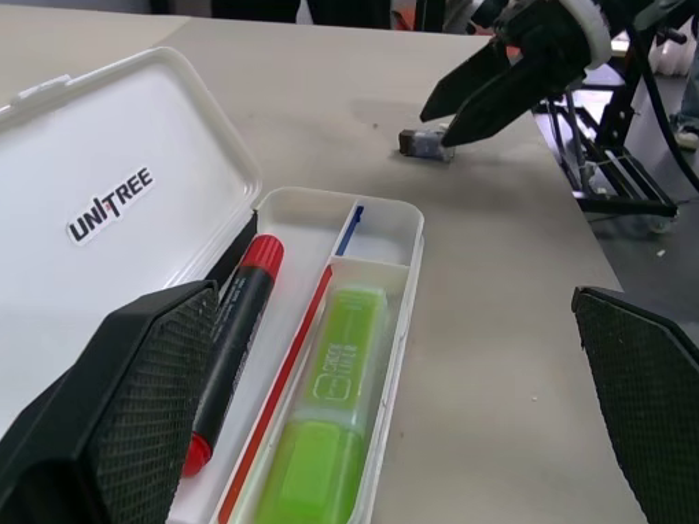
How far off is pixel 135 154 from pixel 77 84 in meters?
0.036

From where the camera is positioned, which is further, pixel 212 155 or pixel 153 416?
pixel 212 155

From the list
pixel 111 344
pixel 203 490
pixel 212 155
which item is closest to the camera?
pixel 111 344

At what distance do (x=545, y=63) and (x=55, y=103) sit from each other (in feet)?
0.822

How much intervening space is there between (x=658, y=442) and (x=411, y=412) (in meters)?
0.144

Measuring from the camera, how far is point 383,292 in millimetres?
259

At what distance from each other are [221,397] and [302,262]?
10.3 cm

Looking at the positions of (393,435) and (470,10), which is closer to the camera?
(393,435)

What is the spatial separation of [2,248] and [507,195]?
11.55 inches

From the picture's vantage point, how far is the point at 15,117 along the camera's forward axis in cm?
18.5

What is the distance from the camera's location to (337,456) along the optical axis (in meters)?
0.182

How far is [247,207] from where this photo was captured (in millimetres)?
293

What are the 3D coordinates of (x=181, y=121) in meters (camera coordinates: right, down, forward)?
(-0.082, -0.069, 0.266)

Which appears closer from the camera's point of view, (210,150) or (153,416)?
(153,416)

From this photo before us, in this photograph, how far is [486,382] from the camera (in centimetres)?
22.5

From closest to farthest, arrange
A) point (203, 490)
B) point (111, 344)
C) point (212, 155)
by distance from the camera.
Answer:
1. point (111, 344)
2. point (203, 490)
3. point (212, 155)

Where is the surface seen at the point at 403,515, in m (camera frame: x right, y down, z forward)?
(0.018, 0.083, 0.175)

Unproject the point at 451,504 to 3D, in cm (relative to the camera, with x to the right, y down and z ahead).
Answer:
(3.4, 8.1, 17.9)

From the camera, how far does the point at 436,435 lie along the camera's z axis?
0.202m

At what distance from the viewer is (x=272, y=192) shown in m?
0.322

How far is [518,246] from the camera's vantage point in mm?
312

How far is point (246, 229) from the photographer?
28.7cm

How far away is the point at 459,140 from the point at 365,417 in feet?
0.718
